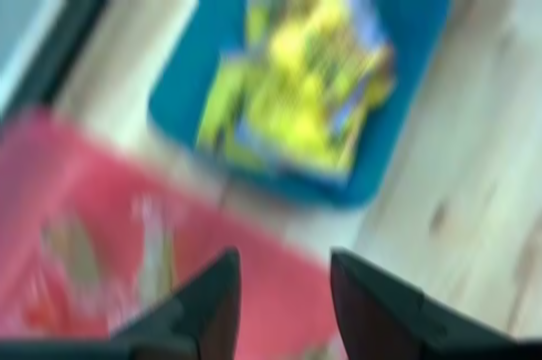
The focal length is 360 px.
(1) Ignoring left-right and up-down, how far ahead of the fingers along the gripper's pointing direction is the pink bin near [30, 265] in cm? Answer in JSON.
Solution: {"answer_cm": 10.3}
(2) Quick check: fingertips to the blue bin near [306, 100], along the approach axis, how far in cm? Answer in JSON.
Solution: {"answer_cm": 13.0}
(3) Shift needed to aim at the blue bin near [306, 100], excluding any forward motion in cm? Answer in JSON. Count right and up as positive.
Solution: {"right_cm": 2.1, "up_cm": 3.9}
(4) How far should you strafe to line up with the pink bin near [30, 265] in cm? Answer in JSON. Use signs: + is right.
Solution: {"right_cm": -15.4}
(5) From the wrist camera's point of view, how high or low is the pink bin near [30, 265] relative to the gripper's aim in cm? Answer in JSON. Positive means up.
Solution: {"up_cm": -6.1}
